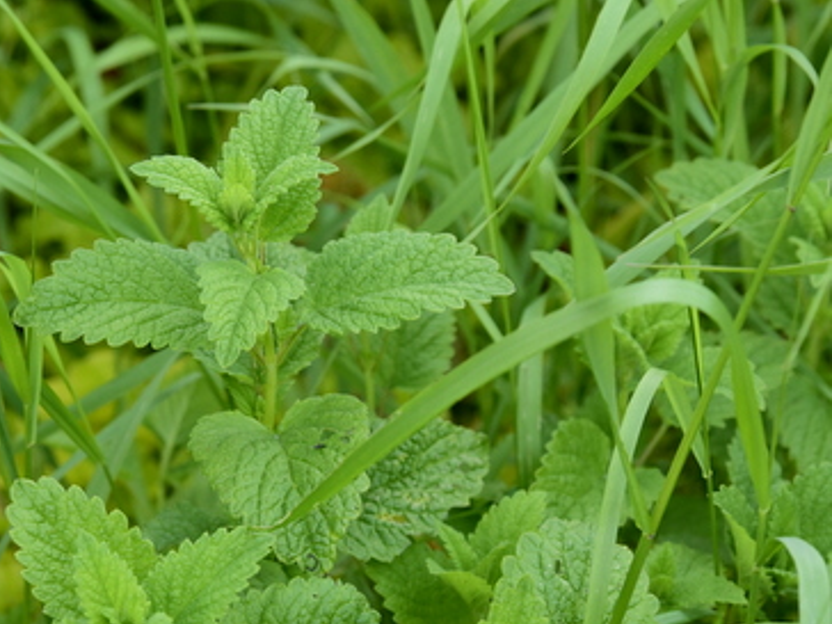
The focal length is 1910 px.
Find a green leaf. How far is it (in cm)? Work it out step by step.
Position in the image: (396, 280)
Endpoints: (307, 291), (494, 268)
Apparent size = √((494 − 307)² + (291 − 268)²) = 188 px
Actual size ≈ 5.5 cm
Distance from the camera = focal length × actual size ÷ apparent size = 1910 × 5.5 ÷ 188 = 55.9 cm
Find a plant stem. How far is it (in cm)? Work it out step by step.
Position in the image: (270, 378)
Endpoints: (270, 328), (270, 428)
Apparent size = 428 − 328 = 100 px
Actual size ≈ 3.1 cm
Distance from the camera = focal length × actual size ÷ apparent size = 1910 × 3.1 ÷ 100 = 59.2 cm
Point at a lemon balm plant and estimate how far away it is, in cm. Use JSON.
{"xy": [261, 467], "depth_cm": 55.8}
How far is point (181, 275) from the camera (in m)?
0.573
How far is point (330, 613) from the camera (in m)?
0.556
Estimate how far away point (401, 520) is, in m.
0.603
